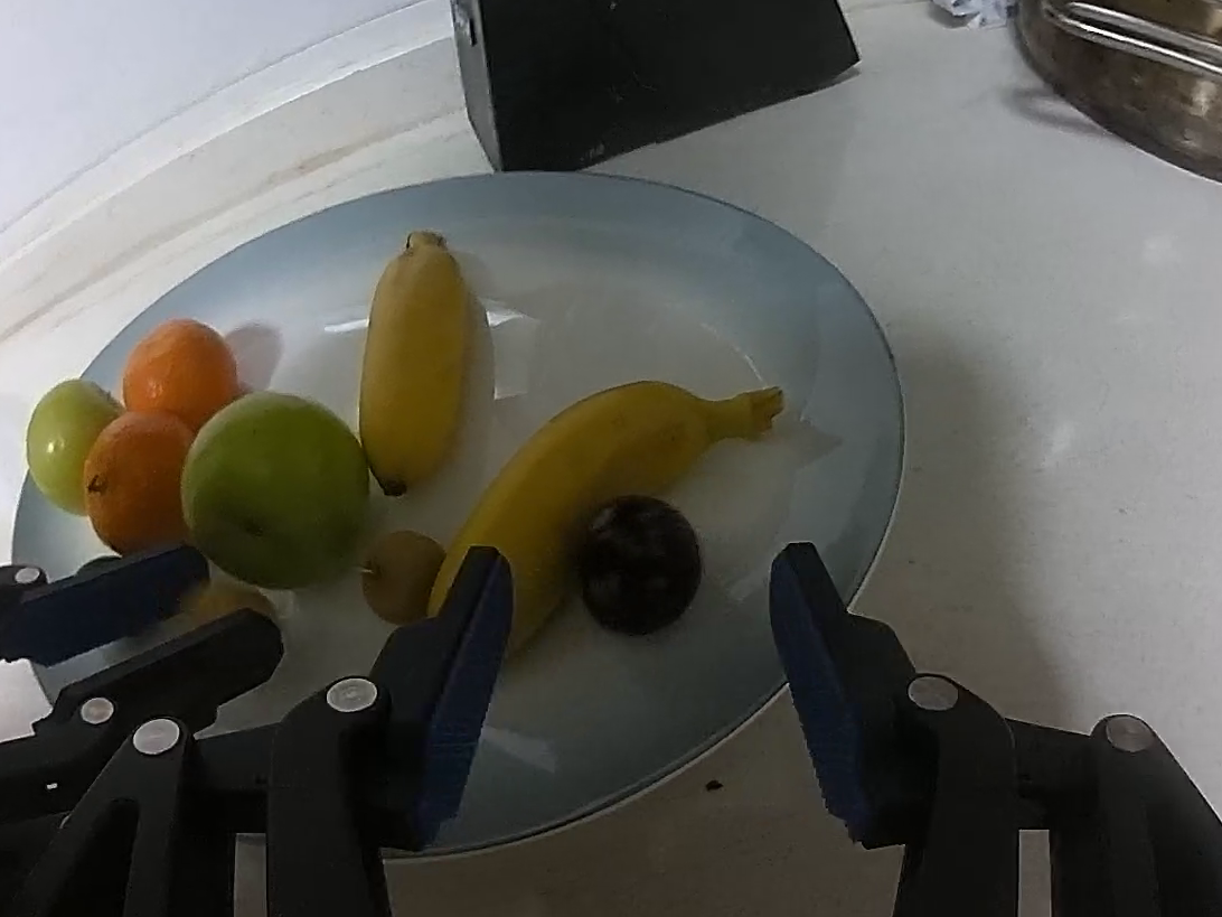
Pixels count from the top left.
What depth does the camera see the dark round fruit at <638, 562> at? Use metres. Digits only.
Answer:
0.135
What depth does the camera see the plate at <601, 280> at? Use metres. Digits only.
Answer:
0.221
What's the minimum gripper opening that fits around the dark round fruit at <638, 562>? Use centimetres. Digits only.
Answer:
2.6
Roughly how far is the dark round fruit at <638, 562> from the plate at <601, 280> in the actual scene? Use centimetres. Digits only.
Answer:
11.0
